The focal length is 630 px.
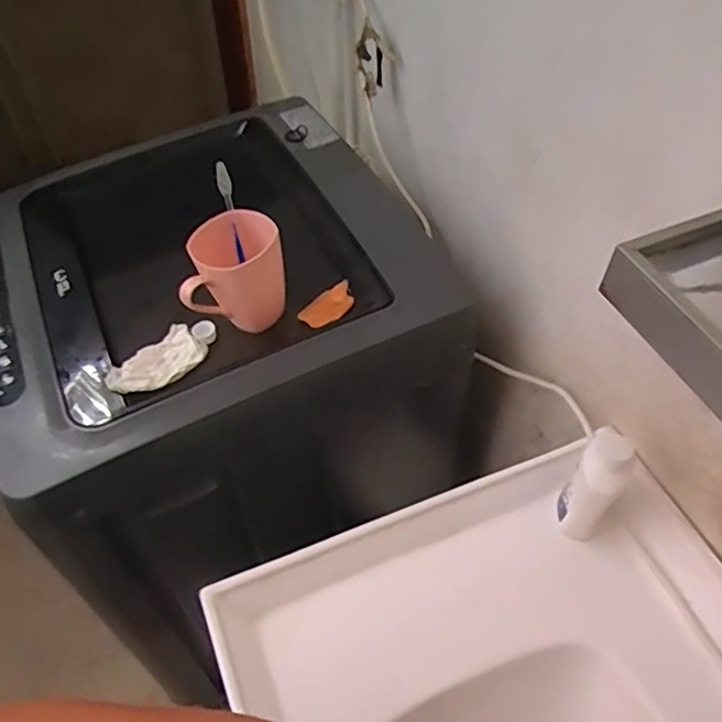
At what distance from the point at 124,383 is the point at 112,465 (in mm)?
88

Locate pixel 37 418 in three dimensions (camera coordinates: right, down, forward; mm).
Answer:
(-338, 61, 660)

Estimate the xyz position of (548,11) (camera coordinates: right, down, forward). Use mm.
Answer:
(196, -366, 669)

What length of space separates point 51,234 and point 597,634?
966mm

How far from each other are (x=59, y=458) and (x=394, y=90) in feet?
2.423

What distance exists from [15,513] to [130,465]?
0.118 metres

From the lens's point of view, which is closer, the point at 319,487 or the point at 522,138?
the point at 522,138

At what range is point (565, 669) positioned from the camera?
584mm

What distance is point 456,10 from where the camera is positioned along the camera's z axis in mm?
806

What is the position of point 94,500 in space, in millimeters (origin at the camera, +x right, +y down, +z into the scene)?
(-270, 141, 638)

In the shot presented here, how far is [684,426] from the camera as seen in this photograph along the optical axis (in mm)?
598

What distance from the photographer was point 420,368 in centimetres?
75.7

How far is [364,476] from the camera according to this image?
85.6cm

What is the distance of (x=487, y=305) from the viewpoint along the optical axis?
0.899 m

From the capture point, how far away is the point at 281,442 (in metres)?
0.737

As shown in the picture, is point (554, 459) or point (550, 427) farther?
point (550, 427)

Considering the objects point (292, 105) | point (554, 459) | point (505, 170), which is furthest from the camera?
point (292, 105)

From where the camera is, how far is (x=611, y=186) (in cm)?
61.2

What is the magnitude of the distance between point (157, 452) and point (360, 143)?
2.757ft

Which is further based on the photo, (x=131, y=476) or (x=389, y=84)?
(x=389, y=84)

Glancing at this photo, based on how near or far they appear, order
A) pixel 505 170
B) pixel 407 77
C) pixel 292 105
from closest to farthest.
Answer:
pixel 505 170 < pixel 407 77 < pixel 292 105

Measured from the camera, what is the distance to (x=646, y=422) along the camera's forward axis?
646 millimetres

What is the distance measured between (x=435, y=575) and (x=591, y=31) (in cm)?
56.2
